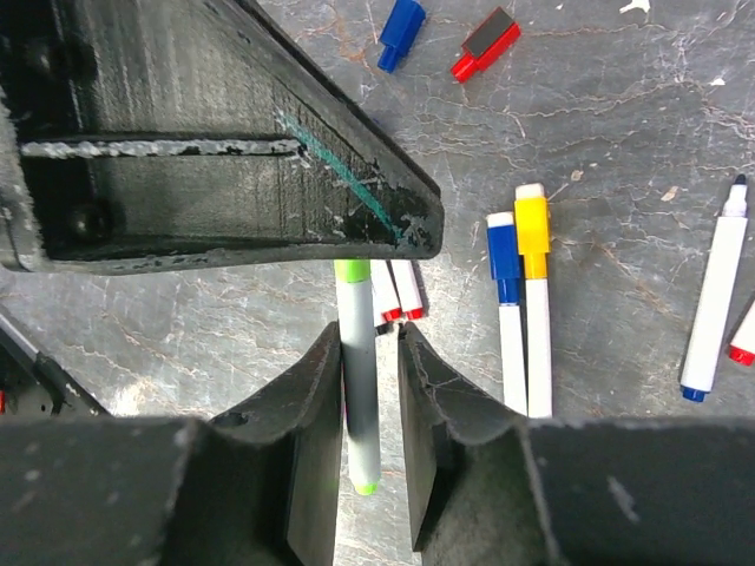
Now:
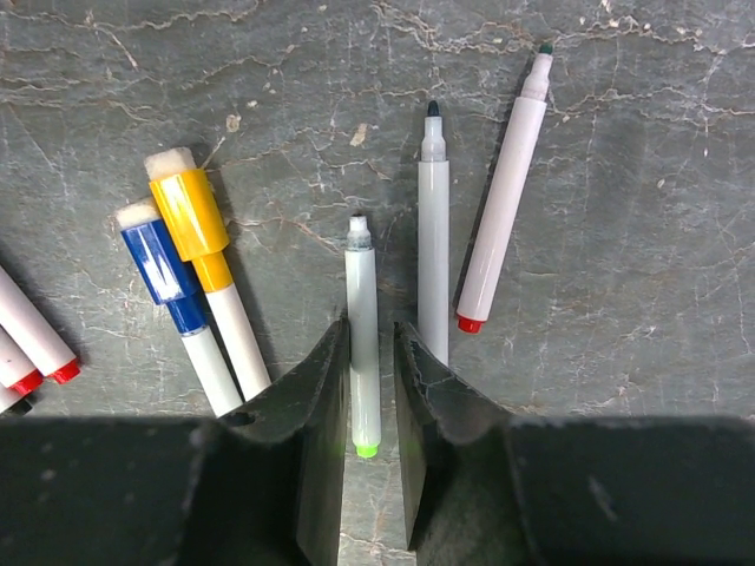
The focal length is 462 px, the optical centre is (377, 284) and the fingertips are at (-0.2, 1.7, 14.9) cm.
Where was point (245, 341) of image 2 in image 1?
[542, 322]
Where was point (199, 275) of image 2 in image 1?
[526, 266]
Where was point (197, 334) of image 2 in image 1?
[511, 306]
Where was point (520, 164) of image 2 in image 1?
out of view
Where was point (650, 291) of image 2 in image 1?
out of view
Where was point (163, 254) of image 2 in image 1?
[508, 246]
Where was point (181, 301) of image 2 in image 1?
[508, 280]
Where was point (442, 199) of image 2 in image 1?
[735, 248]
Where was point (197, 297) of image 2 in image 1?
[519, 281]
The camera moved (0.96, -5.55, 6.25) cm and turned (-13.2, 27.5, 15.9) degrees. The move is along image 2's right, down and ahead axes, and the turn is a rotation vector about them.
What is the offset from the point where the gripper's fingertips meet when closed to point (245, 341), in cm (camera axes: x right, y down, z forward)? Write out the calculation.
Match in image 1: (542, 322)
Lens distortion: small
Corrected for the turn = (542, 322) rotated by (13.2, -27.5, -15.9) degrees = (305, 200)
Disparity in y = 200 - 341 = -141 px
Pixels from centre = 200 - 284 = -84 px
Depth = (focal length · move down - pixels from centre · move ahead) / disparity = (462 · (-5.55) - (-84) · 6.25) / (-141) = (-2564.1 - (-525)) / (-141) = -2039.1 / (-141) = 14.5 cm
Right of the camera = (x - centre x) · depth / focal length = (245 - 377) · 14.5 / 462 = -4.1 cm
Down from the camera = (y - centre y) · depth / focal length = (341 - 284) · 14.5 / 462 = 1.8 cm
From the fingertips = (right, down, depth) - fingertips = (-4.1, 1.8, 14.5) - (-0.2, 1.7, 14.9) = (-3.9, 0.1, -0.4) cm
Between the fingers? maybe
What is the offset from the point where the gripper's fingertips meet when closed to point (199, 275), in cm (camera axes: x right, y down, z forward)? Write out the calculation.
Match in image 1: (526, 266)
Lens distortion: small
Corrected for the turn = (526, 266) rotated by (13.2, -27.5, -15.9) degrees = (276, 148)
Disparity in y = 148 - 275 = -127 px
Pixels from centre = 148 - 284 = -136 px
Depth = (focal length · move down - pixels from centre · move ahead) / disparity = (462 · (-5.55) - (-136) · 6.25) / (-127) = (-2564.1 - (-850)) / (-127) = -1714.1 / (-127) = 13.5 cm
Right of the camera = (x - centre x) · depth / focal length = (199 - 377) · 13.5 / 462 = -5.2 cm
Down from the camera = (y - centre y) · depth / focal length = (275 - 284) · 13.5 / 462 = -0.3 cm
From the fingertips = (right, down, depth) - fingertips = (-5.2, -0.3, 13.5) - (-0.2, 1.7, 14.9) = (-5.0, -2.0, -1.4) cm
Between the fingers? no
